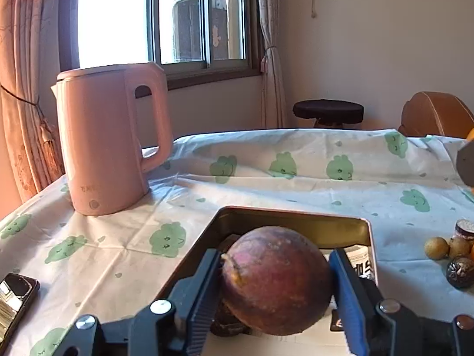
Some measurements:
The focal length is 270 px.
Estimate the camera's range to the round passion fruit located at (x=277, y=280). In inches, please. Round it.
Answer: It's roughly 4 in from the lens.
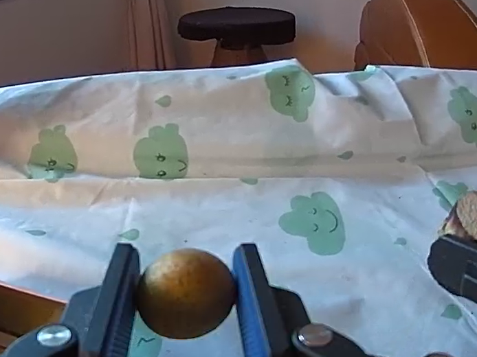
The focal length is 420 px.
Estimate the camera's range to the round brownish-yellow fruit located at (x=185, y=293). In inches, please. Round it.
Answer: It's roughly 4 in from the lens.
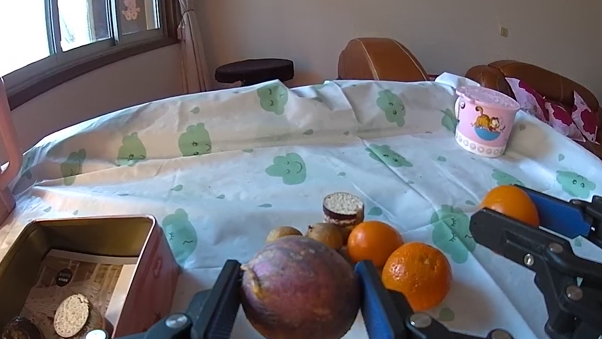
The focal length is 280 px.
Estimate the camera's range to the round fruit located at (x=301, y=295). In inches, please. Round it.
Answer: It's roughly 4 in from the lens.
